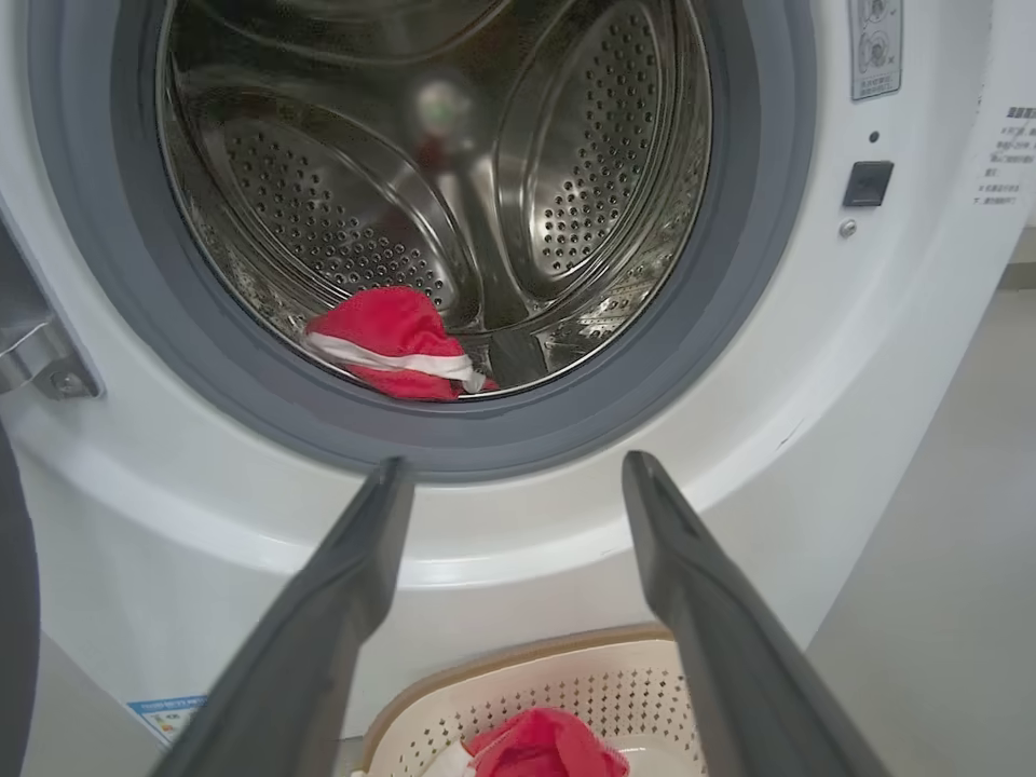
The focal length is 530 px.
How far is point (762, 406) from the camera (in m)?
0.342
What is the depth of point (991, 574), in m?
0.633
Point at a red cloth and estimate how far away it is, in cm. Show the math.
Position in the image: (395, 341)
Edges: (338, 305), (482, 389)
Size in pixels = sqrt((482 - 338)^2 + (389 - 305)^2) = 167 px
True size: about 11.3 cm
Distance = focal length * true size / size in pixels = 530 * 11.3 / 167 = 35.9 cm
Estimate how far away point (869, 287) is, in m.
0.300
